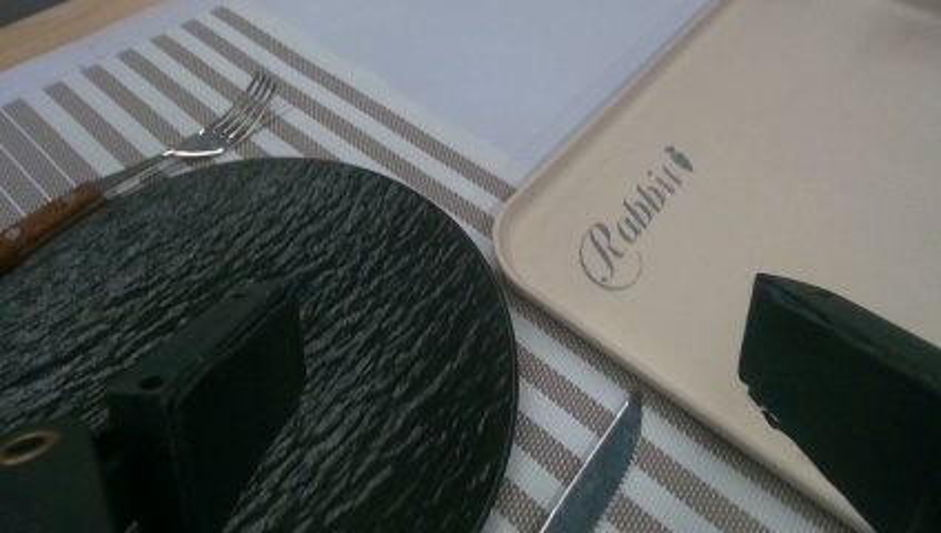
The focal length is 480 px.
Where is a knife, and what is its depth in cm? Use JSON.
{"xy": [624, 436], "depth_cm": 18.4}
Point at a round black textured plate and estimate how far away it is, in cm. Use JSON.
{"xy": [382, 460], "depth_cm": 16.7}
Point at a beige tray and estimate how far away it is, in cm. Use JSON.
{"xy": [766, 138], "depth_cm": 27.2}
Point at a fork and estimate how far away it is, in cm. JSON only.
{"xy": [249, 114], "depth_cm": 27.9}
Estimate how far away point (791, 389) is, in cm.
7.9
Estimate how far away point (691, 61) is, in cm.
30.9
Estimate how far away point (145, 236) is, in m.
0.208
